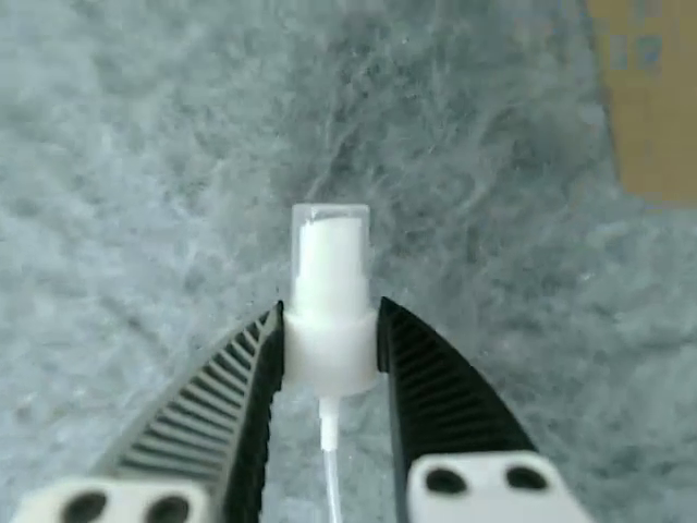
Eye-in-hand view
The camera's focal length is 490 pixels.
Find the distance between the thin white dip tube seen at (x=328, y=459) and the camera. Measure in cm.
The depth is 15.3 cm.
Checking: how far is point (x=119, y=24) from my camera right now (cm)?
It's 13.1 cm away.
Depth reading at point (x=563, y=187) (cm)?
13.9 cm.
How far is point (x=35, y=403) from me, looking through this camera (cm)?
It's about 15.9 cm away.
